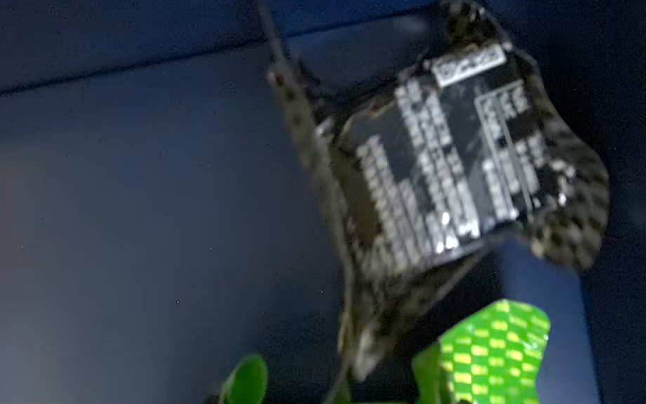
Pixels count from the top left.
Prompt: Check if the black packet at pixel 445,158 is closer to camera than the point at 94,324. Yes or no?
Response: Yes.

